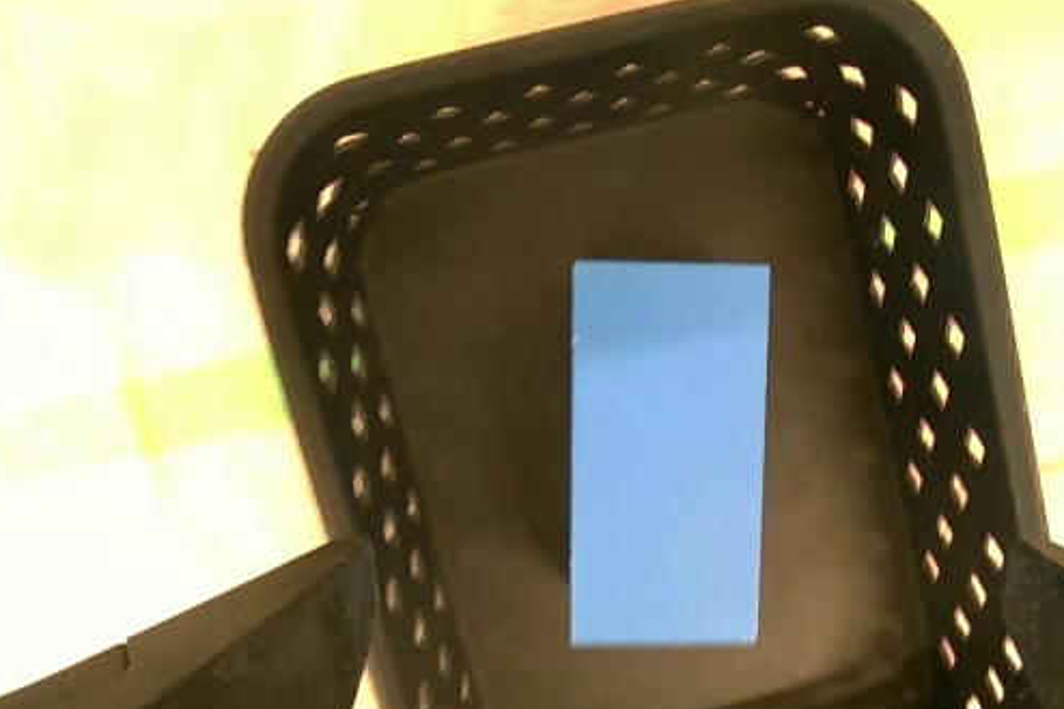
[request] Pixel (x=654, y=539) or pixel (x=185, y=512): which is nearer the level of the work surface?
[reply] pixel (x=185, y=512)
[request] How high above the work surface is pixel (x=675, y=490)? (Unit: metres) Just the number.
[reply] 0.04
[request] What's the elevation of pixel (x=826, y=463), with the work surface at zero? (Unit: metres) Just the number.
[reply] 0.00
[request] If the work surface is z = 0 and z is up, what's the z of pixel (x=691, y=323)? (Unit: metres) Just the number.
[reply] 0.04
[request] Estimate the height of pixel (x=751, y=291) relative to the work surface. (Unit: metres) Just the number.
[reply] 0.04
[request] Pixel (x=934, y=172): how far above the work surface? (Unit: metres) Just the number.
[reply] 0.05
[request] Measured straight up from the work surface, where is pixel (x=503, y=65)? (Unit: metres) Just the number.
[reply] 0.05
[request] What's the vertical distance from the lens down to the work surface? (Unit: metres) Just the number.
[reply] 0.22
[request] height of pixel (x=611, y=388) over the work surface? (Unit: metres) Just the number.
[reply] 0.04
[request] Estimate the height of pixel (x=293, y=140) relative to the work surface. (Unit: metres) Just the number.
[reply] 0.06
